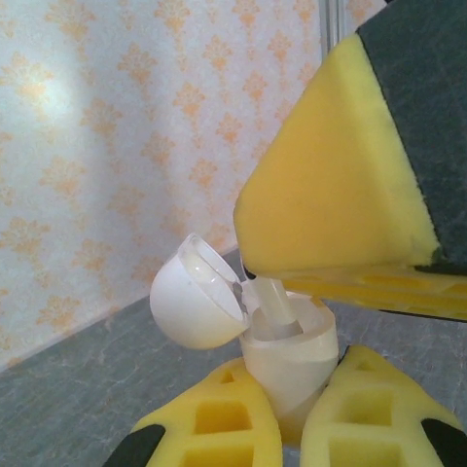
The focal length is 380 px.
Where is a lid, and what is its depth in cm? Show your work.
Location: (198, 308)
Endpoints: (163, 265), (235, 337)
Size in the image = sqrt((235 - 163)^2 + (337 - 265)^2) = 102 px
Real size ≈ 2.0 cm
Depth = focal length * real size / size in the image = 380 * 2.0 / 102 = 7.5 cm
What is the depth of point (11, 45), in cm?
44.3
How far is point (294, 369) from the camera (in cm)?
7.5
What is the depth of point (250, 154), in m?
0.739
